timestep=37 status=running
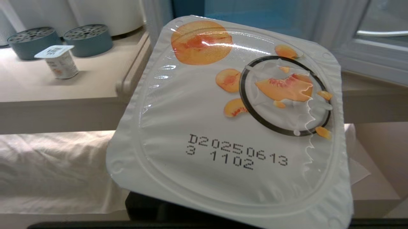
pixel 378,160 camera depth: 0.834m
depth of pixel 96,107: 0.441m
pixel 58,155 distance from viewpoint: 0.746m
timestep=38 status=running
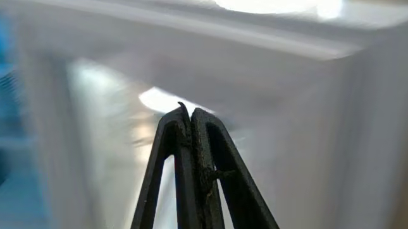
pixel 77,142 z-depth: 0.455m
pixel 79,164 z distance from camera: 0.467m
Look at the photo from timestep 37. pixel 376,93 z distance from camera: 0.414m
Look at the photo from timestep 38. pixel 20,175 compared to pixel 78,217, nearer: pixel 78,217
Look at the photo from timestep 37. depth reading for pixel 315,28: 0.440m
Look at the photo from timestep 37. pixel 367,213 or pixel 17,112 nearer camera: pixel 17,112
